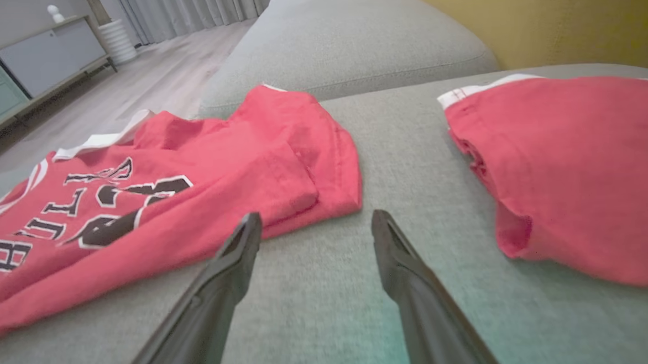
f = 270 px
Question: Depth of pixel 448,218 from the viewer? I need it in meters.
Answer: Roughly 0.154 m

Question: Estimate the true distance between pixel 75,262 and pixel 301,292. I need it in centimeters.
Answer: Roughly 14.6 cm

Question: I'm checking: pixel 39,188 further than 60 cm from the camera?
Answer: No

